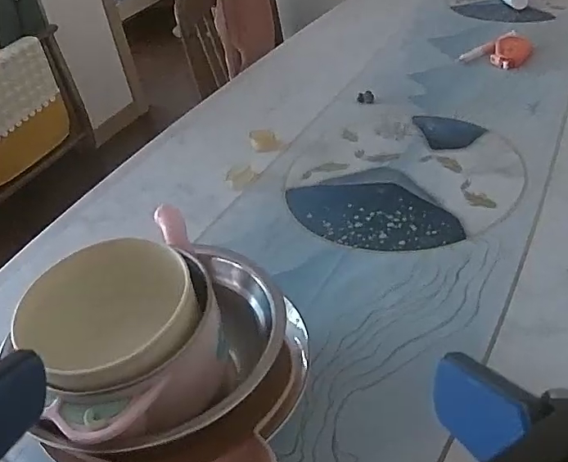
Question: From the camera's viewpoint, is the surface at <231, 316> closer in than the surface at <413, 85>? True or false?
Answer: True.

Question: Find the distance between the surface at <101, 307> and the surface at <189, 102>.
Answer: 254.7 centimeters.

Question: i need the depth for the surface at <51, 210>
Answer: 215.8 centimeters.

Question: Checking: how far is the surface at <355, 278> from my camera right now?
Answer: 50.3 centimeters.

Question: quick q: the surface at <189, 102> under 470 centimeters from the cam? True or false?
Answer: True.

